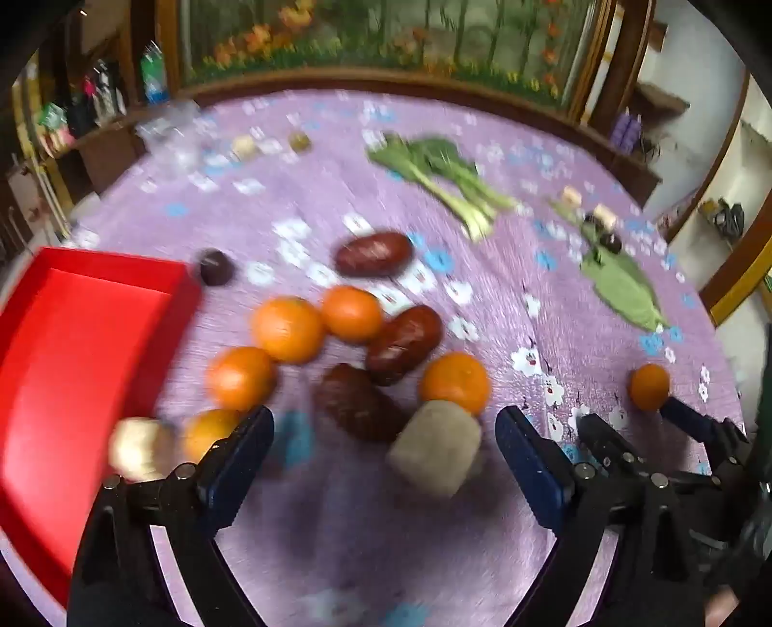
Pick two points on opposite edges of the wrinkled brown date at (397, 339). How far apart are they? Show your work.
Actual span ≈ 2.5 cm
Opposite edges: (384, 326), (420, 362)
Apparent span = √((420 − 384)² + (362 − 326)²) = 51 px
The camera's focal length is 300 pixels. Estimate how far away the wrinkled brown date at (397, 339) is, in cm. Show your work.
Distance = focal length × actual span ÷ apparent span = 300 × 2.5 ÷ 51 = 14.7 cm
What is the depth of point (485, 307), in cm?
18.2
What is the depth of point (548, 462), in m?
0.071
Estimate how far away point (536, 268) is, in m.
0.215
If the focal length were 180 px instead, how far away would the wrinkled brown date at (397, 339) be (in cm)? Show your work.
Distance = focal length × actual span ÷ apparent span = 180 × 2.5 ÷ 51 = 8.8 cm
